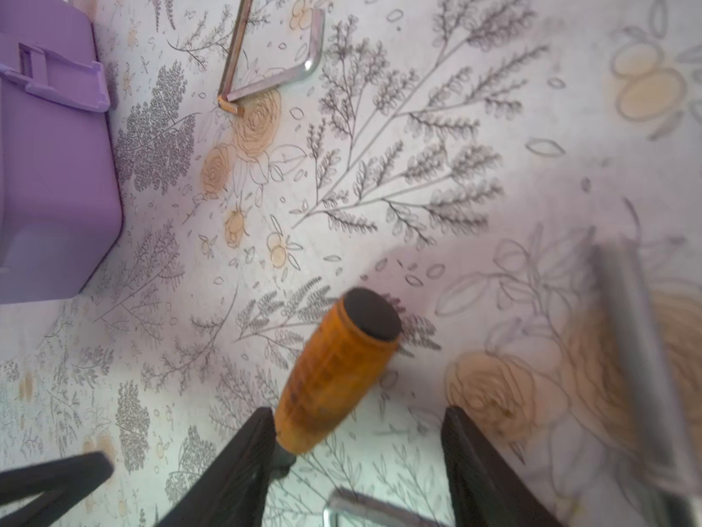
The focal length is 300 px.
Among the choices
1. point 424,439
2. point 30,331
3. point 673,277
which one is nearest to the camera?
point 673,277

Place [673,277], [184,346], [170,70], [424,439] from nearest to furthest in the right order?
[673,277] < [424,439] < [184,346] < [170,70]

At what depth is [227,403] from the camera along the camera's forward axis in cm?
16.6

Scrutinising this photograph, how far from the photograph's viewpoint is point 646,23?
0.073 metres

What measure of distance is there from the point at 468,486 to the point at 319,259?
90 millimetres

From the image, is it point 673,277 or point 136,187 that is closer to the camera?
point 673,277

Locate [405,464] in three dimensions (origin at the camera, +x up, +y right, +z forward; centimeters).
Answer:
(-6.8, 2.0, 10.7)

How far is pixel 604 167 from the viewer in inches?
3.04

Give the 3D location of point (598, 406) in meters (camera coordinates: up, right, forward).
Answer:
(-0.035, 0.066, 0.077)

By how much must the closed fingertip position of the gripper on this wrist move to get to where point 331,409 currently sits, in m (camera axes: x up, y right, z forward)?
(0.004, -0.008, 0.003)

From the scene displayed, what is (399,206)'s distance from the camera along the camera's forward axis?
11.1 cm

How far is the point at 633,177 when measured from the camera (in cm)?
7.4

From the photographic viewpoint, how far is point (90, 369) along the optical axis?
0.922ft

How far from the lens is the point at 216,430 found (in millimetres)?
170

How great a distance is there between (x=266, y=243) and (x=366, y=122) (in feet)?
0.241

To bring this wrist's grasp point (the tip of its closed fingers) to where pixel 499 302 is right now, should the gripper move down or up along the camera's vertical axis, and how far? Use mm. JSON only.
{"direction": "up", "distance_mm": 37}

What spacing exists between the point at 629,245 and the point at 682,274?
14 millimetres

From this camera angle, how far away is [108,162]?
25.5 centimetres

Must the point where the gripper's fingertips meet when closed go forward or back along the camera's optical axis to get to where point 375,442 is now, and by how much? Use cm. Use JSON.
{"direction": "forward", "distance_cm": 1.8}

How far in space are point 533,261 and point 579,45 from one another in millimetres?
59

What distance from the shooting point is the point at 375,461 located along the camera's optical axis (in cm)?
11.3

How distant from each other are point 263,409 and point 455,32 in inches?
5.25

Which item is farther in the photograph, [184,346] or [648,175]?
[184,346]

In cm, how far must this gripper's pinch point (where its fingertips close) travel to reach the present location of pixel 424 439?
2.7

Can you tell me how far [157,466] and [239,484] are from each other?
190mm

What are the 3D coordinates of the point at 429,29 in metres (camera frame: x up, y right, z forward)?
(0.080, 0.029, 0.106)
